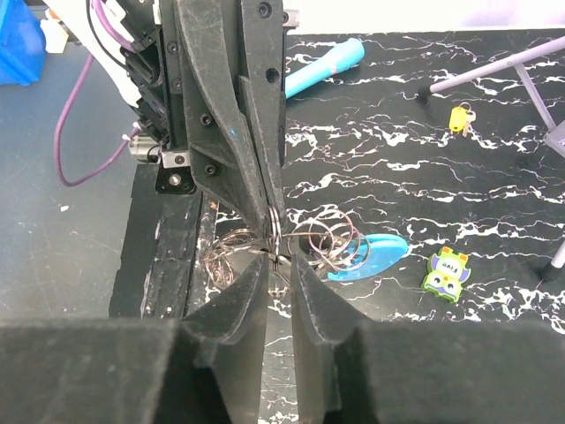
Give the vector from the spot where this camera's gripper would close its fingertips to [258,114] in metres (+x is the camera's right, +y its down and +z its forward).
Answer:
(-0.011, -0.069, 0.020)

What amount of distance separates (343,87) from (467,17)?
28.6 centimetres

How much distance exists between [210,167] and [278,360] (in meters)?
0.364

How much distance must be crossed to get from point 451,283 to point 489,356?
0.505 meters

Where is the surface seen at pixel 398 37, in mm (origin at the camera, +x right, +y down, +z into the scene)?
(221, -339, 655)

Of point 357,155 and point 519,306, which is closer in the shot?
point 519,306

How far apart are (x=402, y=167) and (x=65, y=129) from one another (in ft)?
2.044

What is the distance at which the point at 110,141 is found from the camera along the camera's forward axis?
63.5cm

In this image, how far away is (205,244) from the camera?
557 millimetres

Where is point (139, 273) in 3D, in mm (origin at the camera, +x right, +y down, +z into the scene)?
(-227, 91, 545)

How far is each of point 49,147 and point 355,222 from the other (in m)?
0.577

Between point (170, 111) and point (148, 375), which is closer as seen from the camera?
point (148, 375)

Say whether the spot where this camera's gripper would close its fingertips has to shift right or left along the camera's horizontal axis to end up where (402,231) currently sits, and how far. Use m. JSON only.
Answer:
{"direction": "right", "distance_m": 0.184}

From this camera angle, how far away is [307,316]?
82 millimetres

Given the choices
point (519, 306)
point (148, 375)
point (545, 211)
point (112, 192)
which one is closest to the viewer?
point (148, 375)

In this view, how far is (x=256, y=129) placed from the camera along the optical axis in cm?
16.7

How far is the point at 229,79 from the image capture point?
0.170 m

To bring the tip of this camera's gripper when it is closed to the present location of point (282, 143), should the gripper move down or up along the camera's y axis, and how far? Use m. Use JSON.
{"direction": "up", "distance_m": 0.067}

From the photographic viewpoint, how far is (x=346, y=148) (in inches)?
23.08

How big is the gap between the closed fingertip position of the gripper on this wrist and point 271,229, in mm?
17

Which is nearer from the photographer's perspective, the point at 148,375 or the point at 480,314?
the point at 148,375

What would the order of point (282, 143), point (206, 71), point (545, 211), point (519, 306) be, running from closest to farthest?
point (206, 71) → point (282, 143) → point (519, 306) → point (545, 211)

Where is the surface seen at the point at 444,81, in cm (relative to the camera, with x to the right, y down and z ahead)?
(26.0, -21.5, 55.3)

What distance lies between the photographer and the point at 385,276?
1.671 feet

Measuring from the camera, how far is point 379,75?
630 mm

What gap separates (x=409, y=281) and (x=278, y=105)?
0.408 metres

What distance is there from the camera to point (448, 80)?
547mm
